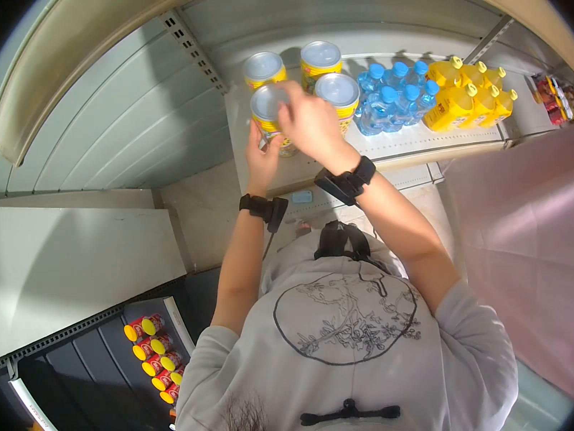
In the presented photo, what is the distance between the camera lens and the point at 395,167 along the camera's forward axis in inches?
21.78

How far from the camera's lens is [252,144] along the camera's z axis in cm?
39.5

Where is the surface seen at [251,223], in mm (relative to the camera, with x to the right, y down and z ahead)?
(-61, 14, 377)

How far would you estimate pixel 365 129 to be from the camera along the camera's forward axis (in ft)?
1.629

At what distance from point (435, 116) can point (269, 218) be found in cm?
49.2

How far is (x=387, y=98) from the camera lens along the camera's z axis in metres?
0.352

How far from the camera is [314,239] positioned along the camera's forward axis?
0.415 meters

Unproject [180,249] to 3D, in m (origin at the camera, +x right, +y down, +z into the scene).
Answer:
(-0.721, 0.229, 1.359)

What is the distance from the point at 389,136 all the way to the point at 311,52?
0.966ft

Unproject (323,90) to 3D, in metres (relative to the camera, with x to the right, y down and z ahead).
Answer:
(0.060, -0.214, 0.332)

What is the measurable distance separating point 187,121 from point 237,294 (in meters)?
0.669

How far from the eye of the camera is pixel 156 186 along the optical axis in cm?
122.9

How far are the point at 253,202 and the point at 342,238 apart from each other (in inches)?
7.01

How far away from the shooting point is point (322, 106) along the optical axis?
25.3 centimetres

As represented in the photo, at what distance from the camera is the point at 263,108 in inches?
13.41

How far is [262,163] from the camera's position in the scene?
15.54 inches
